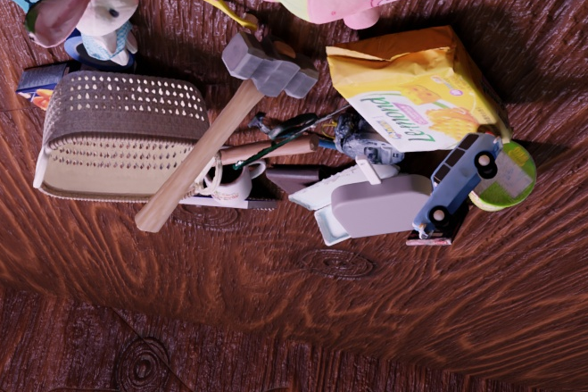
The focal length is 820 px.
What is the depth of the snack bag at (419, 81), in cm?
98.9
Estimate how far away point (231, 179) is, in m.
1.341
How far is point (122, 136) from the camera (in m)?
1.061
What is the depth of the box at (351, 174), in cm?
135.2
